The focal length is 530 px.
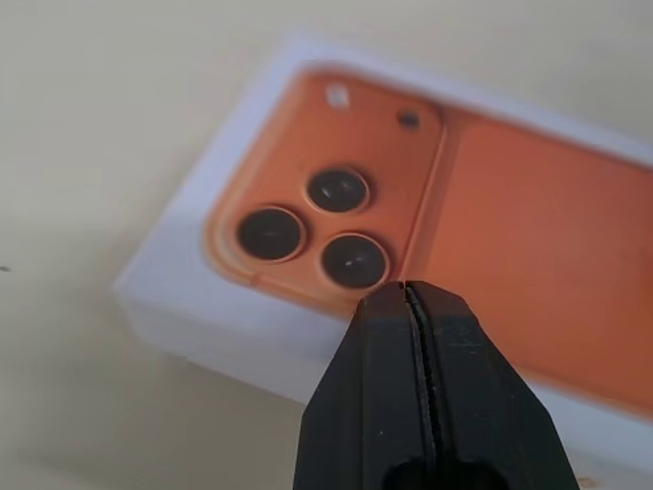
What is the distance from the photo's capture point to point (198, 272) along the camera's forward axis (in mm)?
107

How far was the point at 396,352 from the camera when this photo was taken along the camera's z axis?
0.069 m

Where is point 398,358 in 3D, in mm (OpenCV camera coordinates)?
(9, 15, 68)

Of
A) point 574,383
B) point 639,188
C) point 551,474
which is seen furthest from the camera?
point 639,188

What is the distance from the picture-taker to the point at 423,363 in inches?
2.70

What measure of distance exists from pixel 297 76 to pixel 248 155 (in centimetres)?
2.8

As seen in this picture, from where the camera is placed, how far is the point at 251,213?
11.5cm

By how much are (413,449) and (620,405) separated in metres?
0.057

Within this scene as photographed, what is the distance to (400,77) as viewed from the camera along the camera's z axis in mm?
135

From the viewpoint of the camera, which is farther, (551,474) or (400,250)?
(400,250)

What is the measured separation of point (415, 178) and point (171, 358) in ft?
0.230

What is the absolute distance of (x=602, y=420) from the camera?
90 mm

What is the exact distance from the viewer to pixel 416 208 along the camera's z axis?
0.396 ft

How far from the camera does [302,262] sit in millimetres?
110

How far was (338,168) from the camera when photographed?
12.1 centimetres

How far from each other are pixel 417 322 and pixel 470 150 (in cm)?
6.6

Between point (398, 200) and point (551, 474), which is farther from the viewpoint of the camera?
point (398, 200)

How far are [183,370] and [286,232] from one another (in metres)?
0.039

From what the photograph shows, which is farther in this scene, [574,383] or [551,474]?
[574,383]

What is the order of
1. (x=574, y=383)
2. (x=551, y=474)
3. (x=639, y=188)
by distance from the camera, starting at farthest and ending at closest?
(x=639, y=188), (x=574, y=383), (x=551, y=474)

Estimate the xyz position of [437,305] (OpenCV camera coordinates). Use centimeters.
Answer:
(1.7, 0.9, 7.9)

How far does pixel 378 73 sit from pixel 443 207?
0.040 meters

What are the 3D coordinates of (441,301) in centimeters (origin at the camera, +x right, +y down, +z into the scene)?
(1.8, 0.9, 8.2)
